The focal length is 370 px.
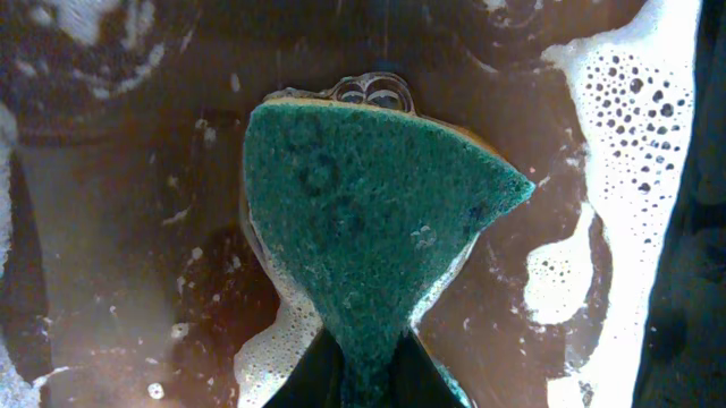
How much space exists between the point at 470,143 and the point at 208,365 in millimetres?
92

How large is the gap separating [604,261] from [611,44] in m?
0.060

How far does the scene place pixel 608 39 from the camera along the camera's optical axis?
3.73 inches

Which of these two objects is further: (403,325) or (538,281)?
(538,281)

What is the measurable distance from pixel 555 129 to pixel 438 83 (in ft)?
0.117

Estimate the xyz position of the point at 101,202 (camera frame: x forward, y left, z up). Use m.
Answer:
(0.089, 0.065, 0.001)

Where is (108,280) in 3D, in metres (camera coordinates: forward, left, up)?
(0.092, 0.065, -0.019)

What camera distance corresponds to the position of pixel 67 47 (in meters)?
0.081

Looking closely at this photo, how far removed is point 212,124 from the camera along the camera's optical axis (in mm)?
94

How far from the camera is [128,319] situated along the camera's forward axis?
9.4 centimetres

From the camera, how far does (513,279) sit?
11.1 centimetres

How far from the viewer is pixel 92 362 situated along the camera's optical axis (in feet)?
0.305

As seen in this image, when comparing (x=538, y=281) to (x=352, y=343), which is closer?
(x=352, y=343)

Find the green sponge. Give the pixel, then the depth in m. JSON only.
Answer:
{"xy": [363, 227], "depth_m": 0.083}

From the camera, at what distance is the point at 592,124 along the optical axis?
0.101 meters

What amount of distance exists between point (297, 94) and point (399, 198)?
0.040 meters

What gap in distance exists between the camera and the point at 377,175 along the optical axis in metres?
0.083
